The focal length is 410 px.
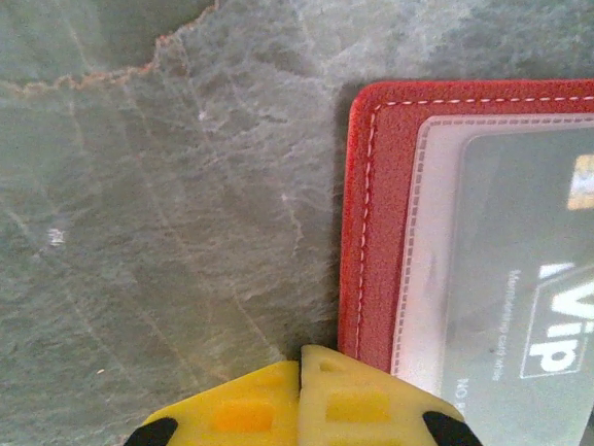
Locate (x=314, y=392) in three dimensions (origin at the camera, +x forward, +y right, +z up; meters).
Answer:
(0.070, 0.003, -0.029)

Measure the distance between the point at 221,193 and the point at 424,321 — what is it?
0.167ft

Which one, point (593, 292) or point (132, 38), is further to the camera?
point (593, 292)

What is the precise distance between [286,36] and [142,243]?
0.044 meters

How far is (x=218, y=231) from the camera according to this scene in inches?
2.97

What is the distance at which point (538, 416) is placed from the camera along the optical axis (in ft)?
0.339

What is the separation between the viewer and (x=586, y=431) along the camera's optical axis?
0.108 metres

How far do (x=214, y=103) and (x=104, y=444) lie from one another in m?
0.079

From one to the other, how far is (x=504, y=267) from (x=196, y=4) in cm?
7.6

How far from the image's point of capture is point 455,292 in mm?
85

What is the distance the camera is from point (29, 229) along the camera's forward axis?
0.223 ft

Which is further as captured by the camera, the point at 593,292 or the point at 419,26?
the point at 593,292

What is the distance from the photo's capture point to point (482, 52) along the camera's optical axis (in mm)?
72

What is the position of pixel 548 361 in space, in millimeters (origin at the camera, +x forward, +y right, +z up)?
(96, 60, -33)

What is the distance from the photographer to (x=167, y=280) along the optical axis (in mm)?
77

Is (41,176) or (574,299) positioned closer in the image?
(41,176)

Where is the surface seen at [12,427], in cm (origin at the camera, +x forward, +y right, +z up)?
(8.4, -5.9, -4.3)

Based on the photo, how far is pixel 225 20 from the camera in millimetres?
61

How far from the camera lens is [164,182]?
7.0 centimetres

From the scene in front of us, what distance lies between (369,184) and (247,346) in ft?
0.142
